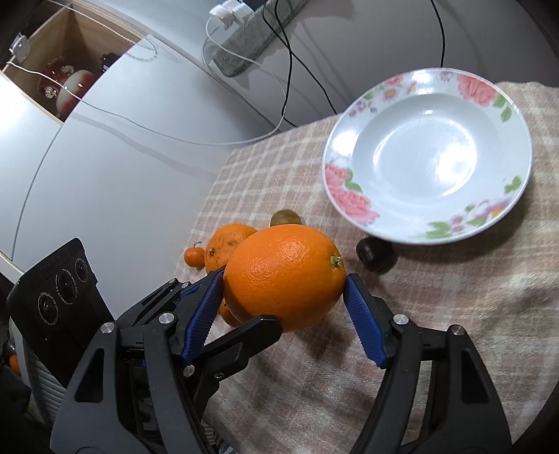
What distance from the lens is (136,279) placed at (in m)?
0.361

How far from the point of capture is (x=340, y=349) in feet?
0.415

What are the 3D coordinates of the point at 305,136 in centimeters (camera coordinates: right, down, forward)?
(3.4, -11.7, 28.4)

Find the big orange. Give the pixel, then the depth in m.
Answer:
(284, 278), 0.095 m

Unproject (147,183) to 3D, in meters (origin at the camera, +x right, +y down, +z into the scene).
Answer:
(-0.272, -0.075, 0.376)

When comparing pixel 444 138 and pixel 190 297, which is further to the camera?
pixel 444 138

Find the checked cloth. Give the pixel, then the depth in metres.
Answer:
(437, 314), 0.095 metres

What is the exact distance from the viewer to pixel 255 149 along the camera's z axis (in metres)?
0.389

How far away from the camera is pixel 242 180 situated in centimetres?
36.5

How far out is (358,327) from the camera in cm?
8.5

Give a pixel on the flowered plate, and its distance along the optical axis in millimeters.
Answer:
[349, 196], 154 millimeters

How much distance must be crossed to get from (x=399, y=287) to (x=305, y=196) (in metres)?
0.140

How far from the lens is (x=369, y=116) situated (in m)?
0.183

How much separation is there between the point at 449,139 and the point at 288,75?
377 millimetres

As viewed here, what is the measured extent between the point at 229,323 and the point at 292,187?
0.165 m

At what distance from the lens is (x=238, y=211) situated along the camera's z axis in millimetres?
322

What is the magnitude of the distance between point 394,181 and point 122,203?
447 millimetres

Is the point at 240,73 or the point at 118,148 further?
the point at 240,73

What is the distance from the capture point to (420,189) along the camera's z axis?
0.438ft

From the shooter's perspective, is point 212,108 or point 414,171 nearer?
point 414,171
